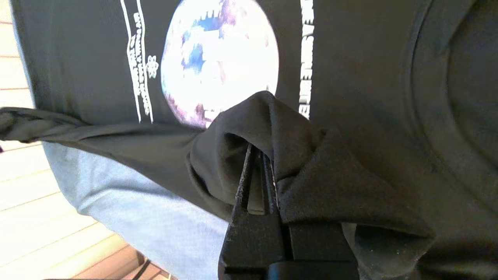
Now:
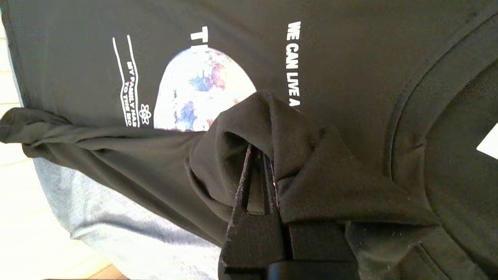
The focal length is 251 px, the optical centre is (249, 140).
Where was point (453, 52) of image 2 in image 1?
out of view
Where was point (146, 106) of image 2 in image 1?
[153, 57]
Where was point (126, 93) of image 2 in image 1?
[132, 47]
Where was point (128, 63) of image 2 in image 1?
[135, 14]
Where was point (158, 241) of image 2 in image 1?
[167, 201]
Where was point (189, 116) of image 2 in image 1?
[197, 61]
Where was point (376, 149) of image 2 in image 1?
[396, 67]
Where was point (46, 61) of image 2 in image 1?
[52, 25]
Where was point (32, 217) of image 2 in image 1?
[40, 202]
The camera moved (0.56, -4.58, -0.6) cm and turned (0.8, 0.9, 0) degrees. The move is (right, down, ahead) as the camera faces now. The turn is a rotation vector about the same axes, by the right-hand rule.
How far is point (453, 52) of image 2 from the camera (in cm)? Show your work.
In image 1: out of view, so can't triangulate
Depth by eye ≈ 12.4 cm
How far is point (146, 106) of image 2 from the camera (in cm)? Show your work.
In image 1: (153, 57)
Lens distortion: small
Without the rotation = (153, 57) rotated by (-0.8, -0.9, 0) degrees = (149, 60)
Disparity in y = 60 - 106 = -46 px
Pixels from centre = 60 - 140 = -80 px
Depth = (focal length * move down - pixels from centre * move ahead) / disparity = (251 * (-4.58) - (-80) * (-0.6)) / (-46) = (-1149.58 - 48) / (-46) = -1197.58 / (-46) = 26.0 cm
